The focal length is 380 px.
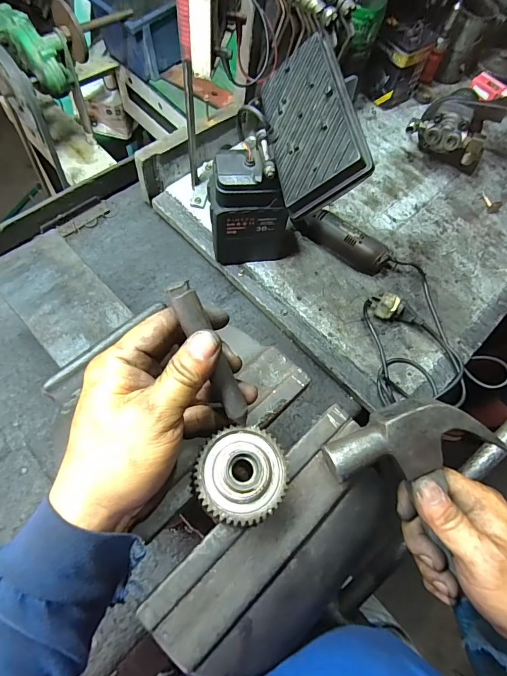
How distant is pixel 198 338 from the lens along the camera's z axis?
226 mm

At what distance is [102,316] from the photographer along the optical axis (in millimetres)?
449

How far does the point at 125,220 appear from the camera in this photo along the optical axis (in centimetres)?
70.2

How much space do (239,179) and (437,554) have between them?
1.465ft

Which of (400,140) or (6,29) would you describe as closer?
(6,29)

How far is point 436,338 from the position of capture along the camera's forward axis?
0.617 meters

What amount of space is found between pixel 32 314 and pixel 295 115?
387mm

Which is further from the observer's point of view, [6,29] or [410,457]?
[6,29]

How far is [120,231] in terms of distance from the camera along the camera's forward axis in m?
0.693

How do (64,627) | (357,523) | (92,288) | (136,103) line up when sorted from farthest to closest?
(136,103)
(92,288)
(357,523)
(64,627)

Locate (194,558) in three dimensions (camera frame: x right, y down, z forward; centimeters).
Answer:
(-3.9, 14.6, 25.2)

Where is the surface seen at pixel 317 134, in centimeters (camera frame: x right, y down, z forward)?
(7.1, -22.6, 42.2)

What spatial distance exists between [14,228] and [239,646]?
645 millimetres

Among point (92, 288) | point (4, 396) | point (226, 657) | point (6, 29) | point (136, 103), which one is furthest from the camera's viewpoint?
point (136, 103)

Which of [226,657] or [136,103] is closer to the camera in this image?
[226,657]

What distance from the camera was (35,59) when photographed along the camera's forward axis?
0.659 metres

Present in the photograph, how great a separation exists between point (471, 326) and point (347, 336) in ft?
0.716

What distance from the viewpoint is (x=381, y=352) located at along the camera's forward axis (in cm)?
59.0

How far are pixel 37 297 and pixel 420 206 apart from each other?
0.677m

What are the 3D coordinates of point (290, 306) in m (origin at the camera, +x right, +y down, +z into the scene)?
(0.061, -0.051, 0.622)

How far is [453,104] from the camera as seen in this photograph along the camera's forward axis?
700mm

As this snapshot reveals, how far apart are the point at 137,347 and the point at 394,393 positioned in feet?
1.468

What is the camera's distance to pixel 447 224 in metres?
0.724
